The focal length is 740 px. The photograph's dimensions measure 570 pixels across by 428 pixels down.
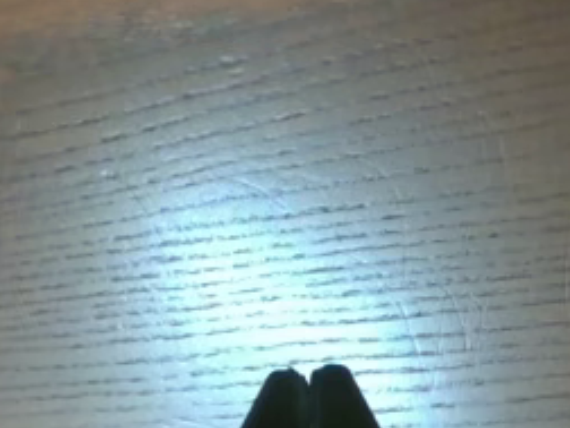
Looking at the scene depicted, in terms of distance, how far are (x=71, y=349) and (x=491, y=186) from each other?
122 mm

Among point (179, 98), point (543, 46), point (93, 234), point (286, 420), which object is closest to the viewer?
point (286, 420)

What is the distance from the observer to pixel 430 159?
0.533ft

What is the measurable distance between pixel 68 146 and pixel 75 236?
2.5 centimetres

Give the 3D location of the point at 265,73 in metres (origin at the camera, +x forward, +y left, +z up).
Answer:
(0.162, 0.004, 0.031)

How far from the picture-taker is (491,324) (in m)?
0.177

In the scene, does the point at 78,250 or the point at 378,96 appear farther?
the point at 78,250

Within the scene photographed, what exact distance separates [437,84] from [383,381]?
3.08 inches

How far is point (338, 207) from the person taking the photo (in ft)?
0.565

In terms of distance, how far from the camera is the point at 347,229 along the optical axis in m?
0.174

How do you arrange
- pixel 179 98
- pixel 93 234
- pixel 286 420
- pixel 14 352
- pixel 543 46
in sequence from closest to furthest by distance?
pixel 286 420 → pixel 543 46 → pixel 179 98 → pixel 93 234 → pixel 14 352

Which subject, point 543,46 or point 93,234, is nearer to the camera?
point 543,46

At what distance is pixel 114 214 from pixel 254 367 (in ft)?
0.178

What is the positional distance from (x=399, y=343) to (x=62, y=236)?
0.090 metres

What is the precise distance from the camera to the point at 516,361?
180 millimetres

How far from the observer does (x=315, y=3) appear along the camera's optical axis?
0.153m

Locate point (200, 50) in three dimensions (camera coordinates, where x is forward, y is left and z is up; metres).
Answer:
(0.163, 0.019, 0.037)

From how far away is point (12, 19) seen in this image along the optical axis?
0.552 feet

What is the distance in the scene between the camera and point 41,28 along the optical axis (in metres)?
0.168

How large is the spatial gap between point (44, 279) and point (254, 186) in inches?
2.61

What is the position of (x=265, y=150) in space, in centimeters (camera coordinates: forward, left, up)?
(17.0, 0.4, 1.5)

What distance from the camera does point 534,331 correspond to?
0.575 feet

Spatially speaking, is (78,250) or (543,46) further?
(78,250)
